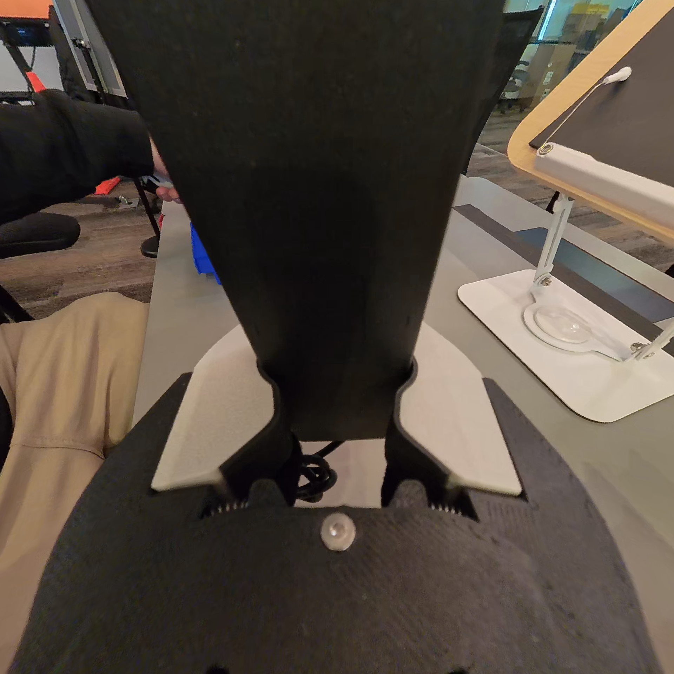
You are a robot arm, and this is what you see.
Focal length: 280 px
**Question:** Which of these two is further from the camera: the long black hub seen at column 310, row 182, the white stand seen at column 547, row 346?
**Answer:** white stand

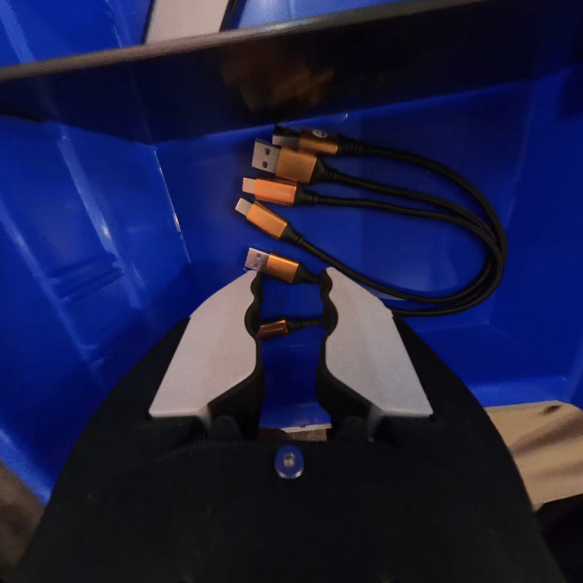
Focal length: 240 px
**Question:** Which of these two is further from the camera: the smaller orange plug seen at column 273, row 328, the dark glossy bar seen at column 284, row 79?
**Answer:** smaller orange plug

